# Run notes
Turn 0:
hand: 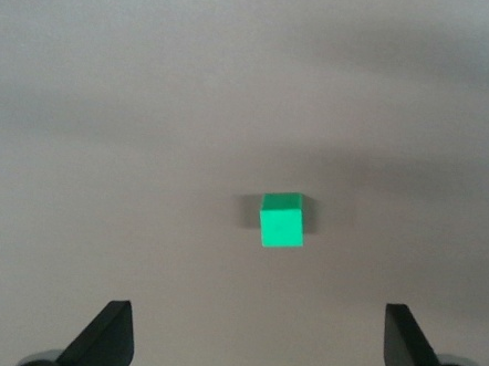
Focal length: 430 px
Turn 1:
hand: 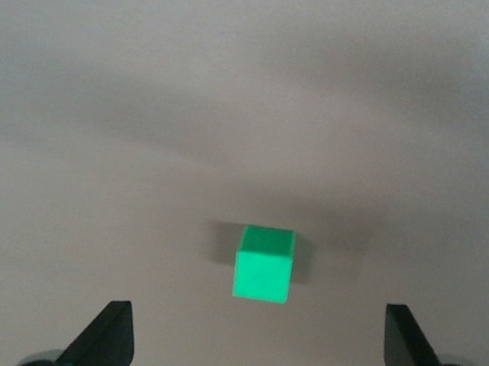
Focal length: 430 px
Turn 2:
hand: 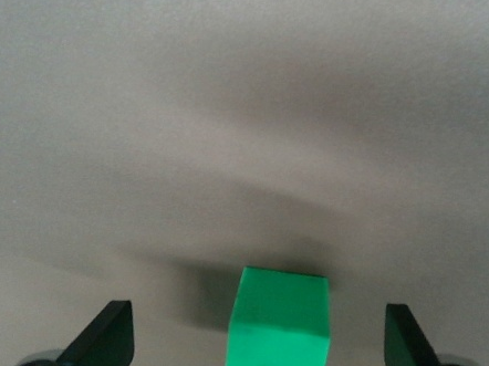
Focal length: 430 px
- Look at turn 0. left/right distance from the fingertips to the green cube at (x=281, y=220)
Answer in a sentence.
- The off-center distance of the green cube at (x=281, y=220) from the gripper centerline is 6 mm right.
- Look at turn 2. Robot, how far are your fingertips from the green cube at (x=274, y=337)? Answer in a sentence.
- Measured at the fingertips, my distance to the green cube at (x=274, y=337) is 25 mm.
